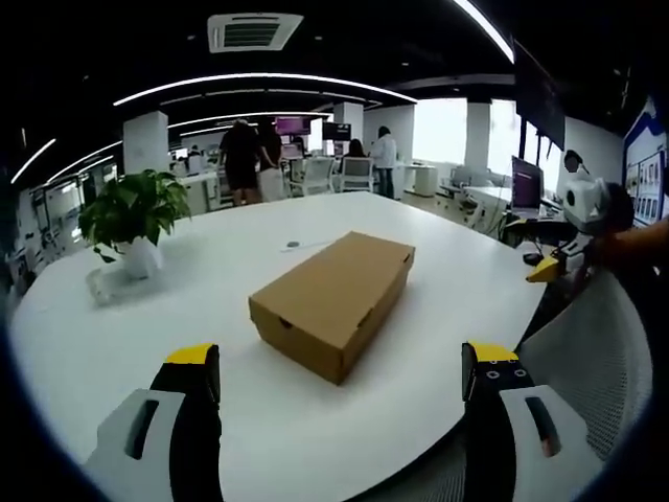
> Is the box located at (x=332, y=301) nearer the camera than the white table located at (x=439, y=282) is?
Yes
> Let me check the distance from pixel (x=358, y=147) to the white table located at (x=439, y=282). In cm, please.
311.9 centimeters
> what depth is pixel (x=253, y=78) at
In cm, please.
349.7 centimeters
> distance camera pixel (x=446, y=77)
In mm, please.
3120 millimeters
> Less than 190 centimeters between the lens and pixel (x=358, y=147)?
No
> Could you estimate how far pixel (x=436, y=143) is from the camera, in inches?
189.0 inches
